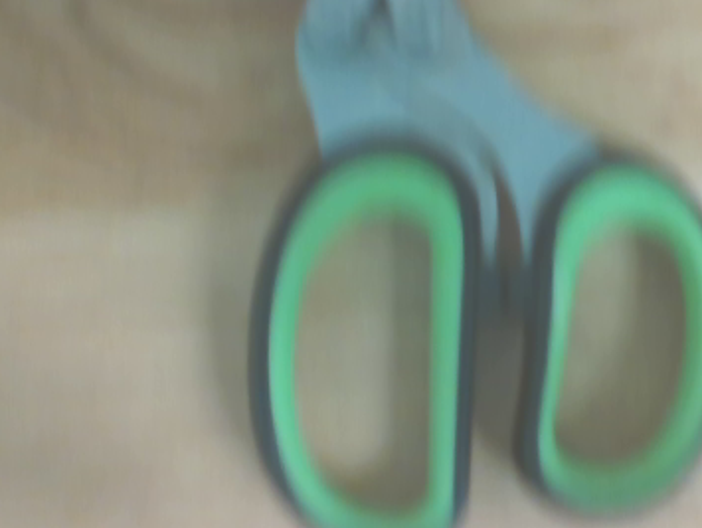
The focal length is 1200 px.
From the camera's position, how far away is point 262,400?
19.4 cm

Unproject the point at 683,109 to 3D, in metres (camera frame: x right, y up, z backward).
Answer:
(0.057, 0.027, -0.203)

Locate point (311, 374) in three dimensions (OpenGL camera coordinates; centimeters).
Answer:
(-0.7, -1.9, -20.2)

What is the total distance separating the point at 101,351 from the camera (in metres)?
0.205

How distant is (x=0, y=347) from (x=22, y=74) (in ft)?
0.152

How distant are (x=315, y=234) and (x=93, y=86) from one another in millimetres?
48

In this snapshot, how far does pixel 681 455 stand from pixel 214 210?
8.7 centimetres

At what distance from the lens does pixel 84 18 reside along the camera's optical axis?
210 mm

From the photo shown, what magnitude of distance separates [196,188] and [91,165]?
1.8cm

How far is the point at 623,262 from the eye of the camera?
0.200 m

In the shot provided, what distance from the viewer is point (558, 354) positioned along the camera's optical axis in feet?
0.628

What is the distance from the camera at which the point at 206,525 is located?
20.1 cm

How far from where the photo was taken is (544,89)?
0.204 meters

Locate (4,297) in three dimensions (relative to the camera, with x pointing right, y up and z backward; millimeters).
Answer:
(-57, -6, -206)

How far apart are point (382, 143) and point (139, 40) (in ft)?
0.157

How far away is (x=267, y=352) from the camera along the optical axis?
0.638ft

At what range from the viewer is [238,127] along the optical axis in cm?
20.7
